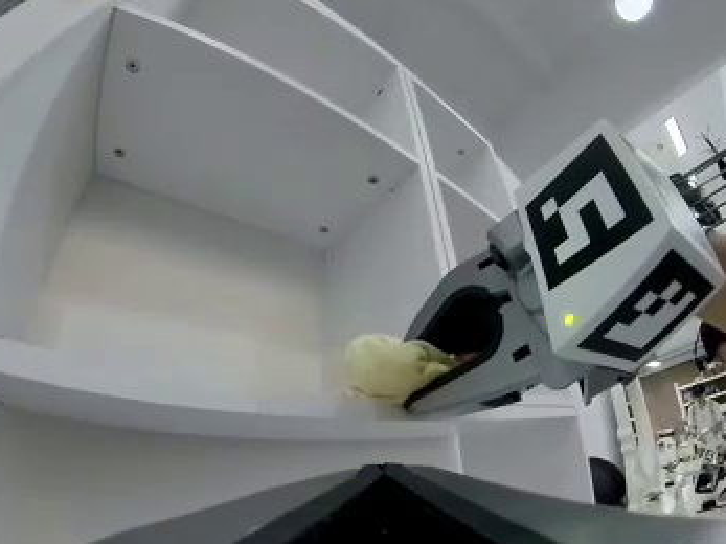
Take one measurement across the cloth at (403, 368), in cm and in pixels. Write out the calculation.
Real size ≈ 4.6 cm
Opposite edges: (394, 404), (412, 340)
Size in pixels = sqrt((412 - 394)^2 + (404 - 340)^2) = 66 px
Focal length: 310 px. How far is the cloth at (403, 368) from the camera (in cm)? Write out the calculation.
Distance from the camera = focal length * real size / size in pixels = 310 * 4.6 / 66 = 21.6 cm
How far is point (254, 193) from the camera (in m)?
0.415
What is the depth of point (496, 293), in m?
0.185
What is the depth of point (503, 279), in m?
0.184
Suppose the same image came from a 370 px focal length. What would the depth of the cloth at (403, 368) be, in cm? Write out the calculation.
Distance from the camera = focal length * real size / size in pixels = 370 * 4.6 / 66 = 25.8 cm
